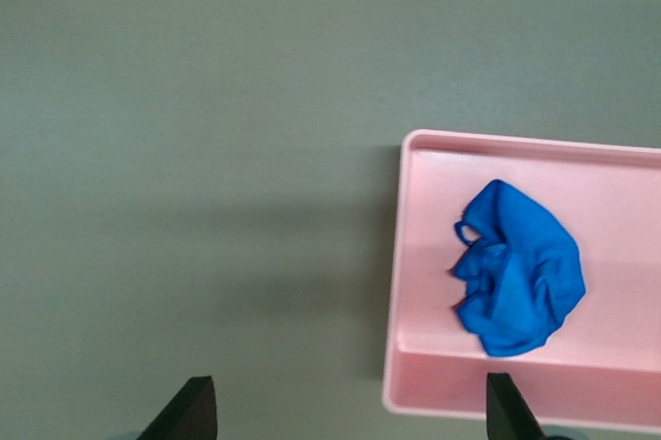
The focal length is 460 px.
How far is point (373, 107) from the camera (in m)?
0.458
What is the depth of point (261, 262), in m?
0.485
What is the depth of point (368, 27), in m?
0.447
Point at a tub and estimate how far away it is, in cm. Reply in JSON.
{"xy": [408, 386], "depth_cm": 43.6}
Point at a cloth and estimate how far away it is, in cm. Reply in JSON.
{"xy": [521, 273], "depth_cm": 43.2}
